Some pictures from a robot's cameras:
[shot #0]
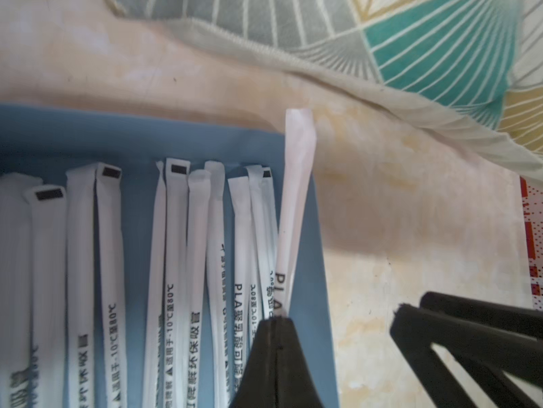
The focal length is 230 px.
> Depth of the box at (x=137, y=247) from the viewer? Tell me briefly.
I'd say 135 mm.
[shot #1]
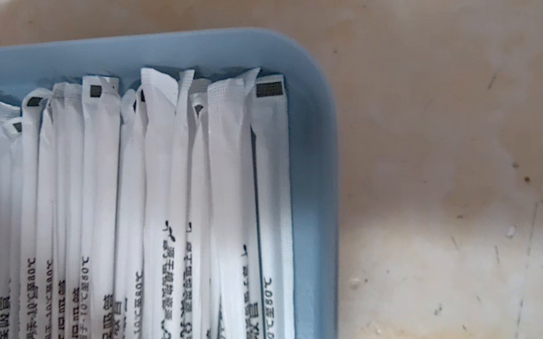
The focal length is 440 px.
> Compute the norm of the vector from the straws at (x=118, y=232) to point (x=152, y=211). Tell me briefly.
Roughly 20 mm.
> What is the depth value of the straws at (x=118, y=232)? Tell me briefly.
Maybe 179 mm.
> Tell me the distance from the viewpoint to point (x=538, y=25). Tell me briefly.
About 160 mm.
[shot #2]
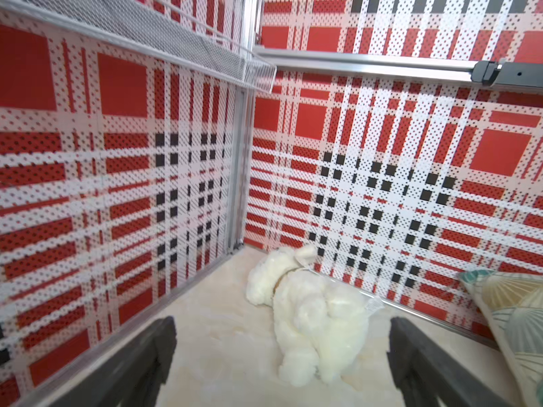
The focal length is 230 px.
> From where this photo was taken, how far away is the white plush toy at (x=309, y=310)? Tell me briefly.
About 303 mm.
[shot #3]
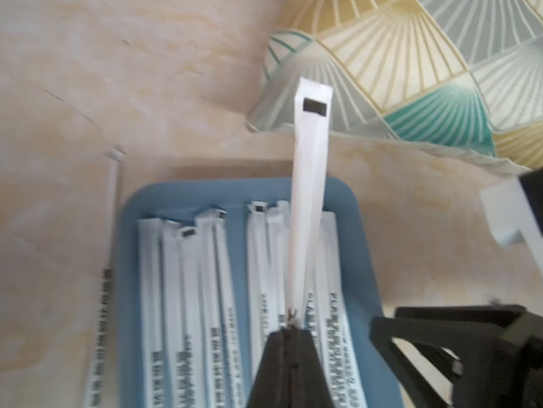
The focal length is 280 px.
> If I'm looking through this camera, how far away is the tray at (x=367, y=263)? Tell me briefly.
That's 251 mm.
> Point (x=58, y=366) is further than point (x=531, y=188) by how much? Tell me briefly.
I'd say 54 mm.
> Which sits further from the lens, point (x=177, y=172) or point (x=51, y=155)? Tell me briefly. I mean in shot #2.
Point (x=177, y=172) is more distant.
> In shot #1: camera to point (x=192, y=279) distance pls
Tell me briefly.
That's 172 mm.
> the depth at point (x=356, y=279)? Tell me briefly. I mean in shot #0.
The camera is 211 mm from point (x=356, y=279).
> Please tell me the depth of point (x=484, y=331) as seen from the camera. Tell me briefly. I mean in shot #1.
I'd say 167 mm.
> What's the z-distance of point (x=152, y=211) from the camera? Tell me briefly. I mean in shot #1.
Point (x=152, y=211) sits about 173 mm away.
